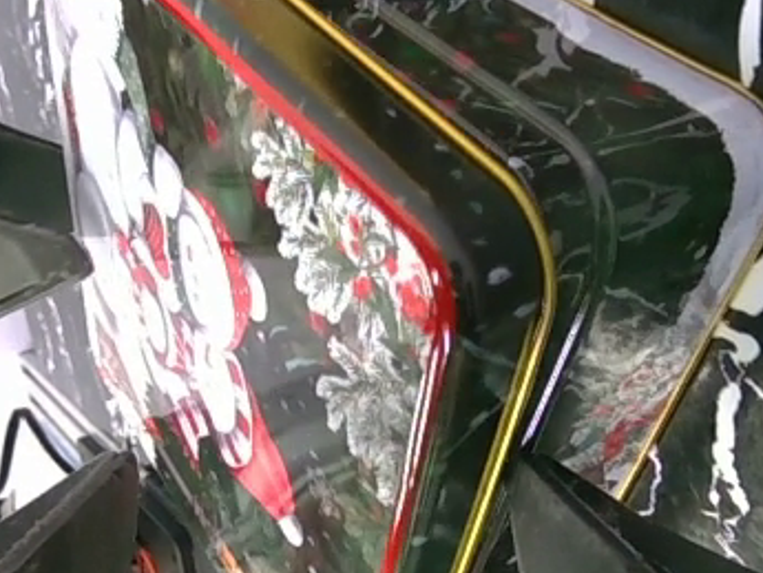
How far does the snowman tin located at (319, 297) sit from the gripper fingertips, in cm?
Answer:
The fingertips are 3.1 centimeters from the snowman tin located at (319, 297).
